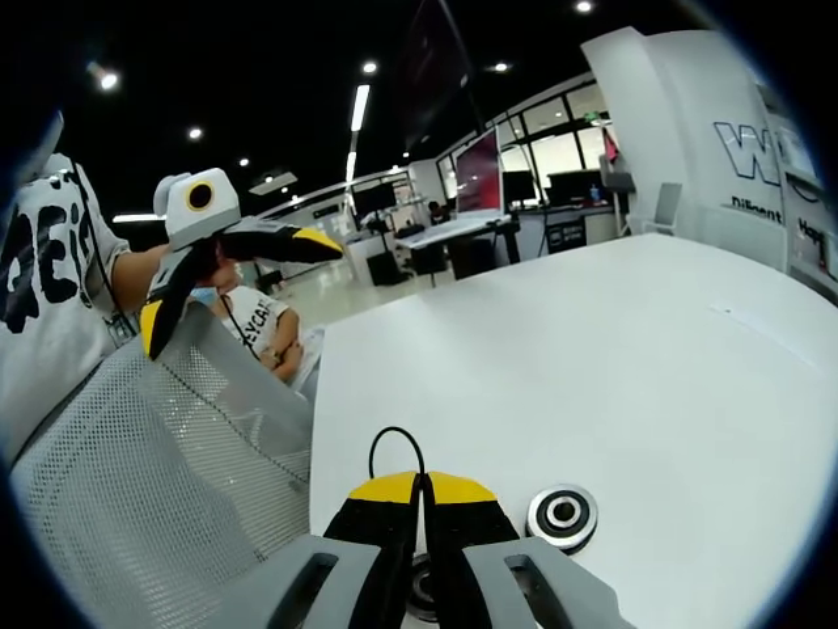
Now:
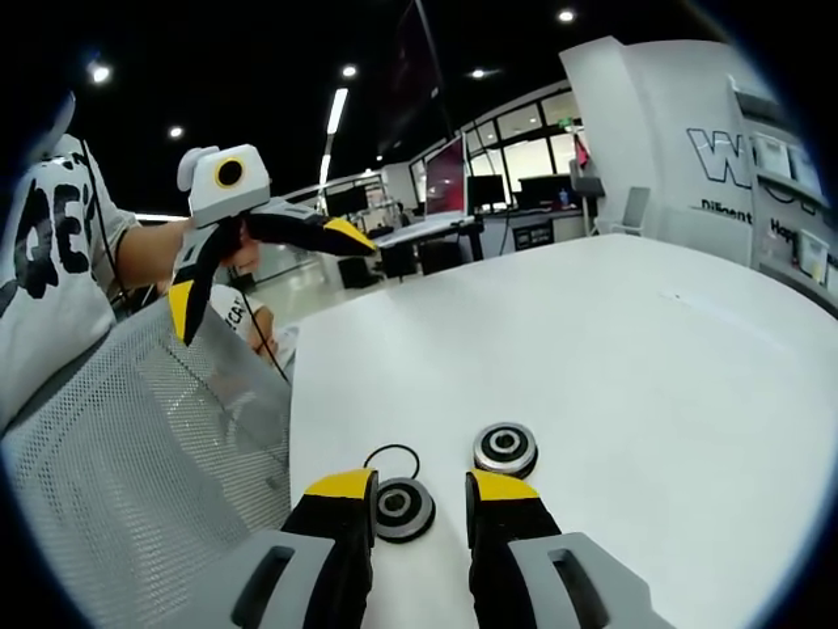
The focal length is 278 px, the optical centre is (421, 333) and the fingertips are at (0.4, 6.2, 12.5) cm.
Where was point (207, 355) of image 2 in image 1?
[212, 374]
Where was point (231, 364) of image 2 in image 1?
[236, 383]
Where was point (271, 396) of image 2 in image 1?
[283, 411]
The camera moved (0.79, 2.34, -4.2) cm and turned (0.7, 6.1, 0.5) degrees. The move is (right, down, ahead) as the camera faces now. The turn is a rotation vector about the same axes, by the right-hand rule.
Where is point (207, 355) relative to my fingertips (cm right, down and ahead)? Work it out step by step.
Same point in image 1: (212, 374)
Lens distortion: too large to triangulate
Depth ≈ 23.5 cm
Right of the camera ≈ -23.1 cm
Down from the camera ≈ 2.4 cm
Offset = (right, down, depth) - fingertips = (-23.1, 2.4, 23.5) - (0.4, 6.2, 12.5) = (-23.5, -3.8, 11.0) cm
Between the fingers? no
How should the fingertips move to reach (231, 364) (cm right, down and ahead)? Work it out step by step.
Same point in image 1: (236, 383)
Lens distortion: too large to triangulate
Depth ≈ 26.3 cm
Right of the camera ≈ -21.8 cm
Down from the camera ≈ 3.6 cm
Offset = (right, down, depth) - fingertips = (-21.8, 3.6, 26.3) - (0.4, 6.2, 12.5) = (-22.2, -2.6, 13.8) cm
Between the fingers? no
